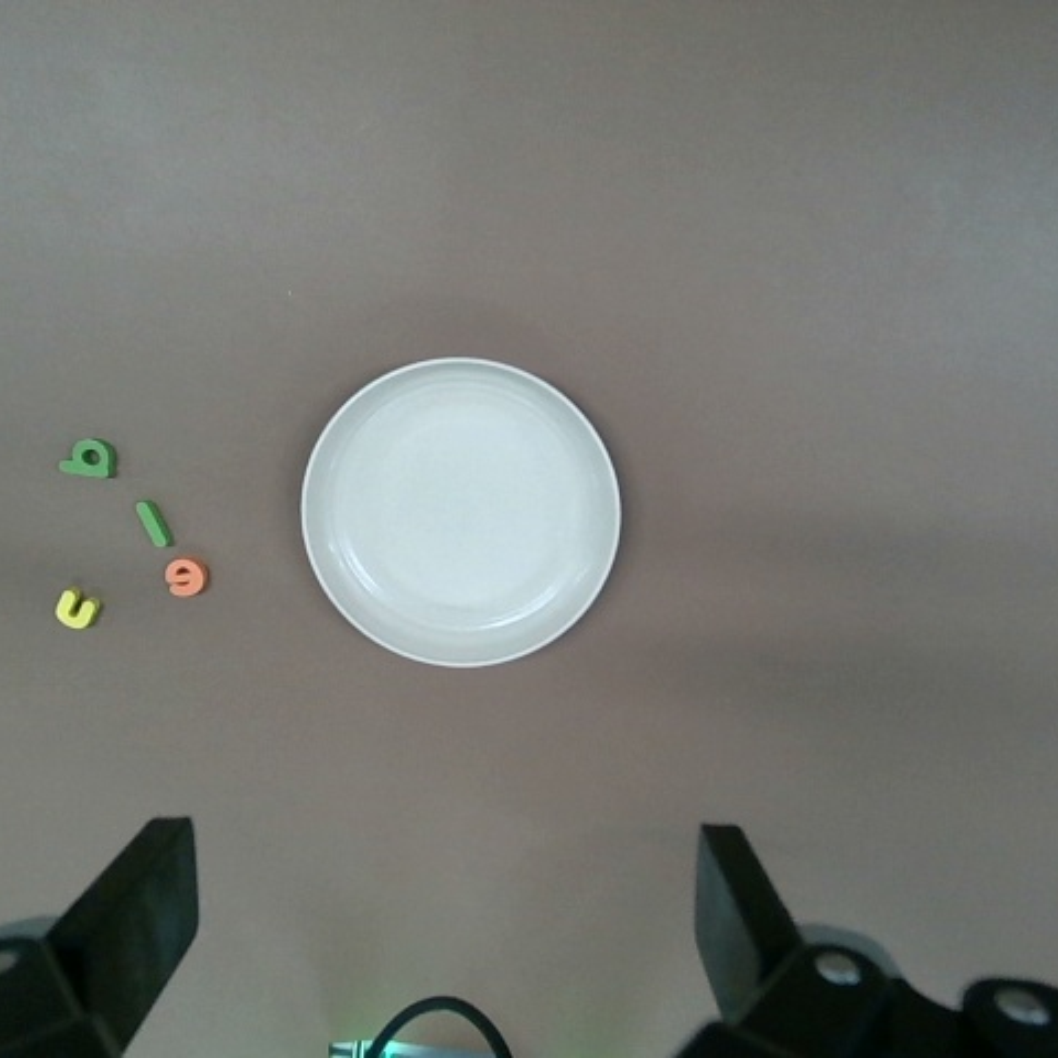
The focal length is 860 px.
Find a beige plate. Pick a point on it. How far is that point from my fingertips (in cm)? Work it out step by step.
Where the fingertips would meet: at (454, 843), depth ≈ 16.4 cm
Beige plate: at (461, 512), depth ≈ 55.2 cm
Ahead = object depth − fingertip depth = 55.2 − 16.4 = 38.8 cm
Right of the fingertips ≈ -2.1 cm
Down from the fingertips ≈ -7.3 cm
Total distance = √(ahead² + right² + down²) = √(38.8² + (-2.1)² + (-7.3)²) = 39.5 cm
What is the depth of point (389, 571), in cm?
56.3
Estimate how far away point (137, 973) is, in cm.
12.7
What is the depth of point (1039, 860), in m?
0.608
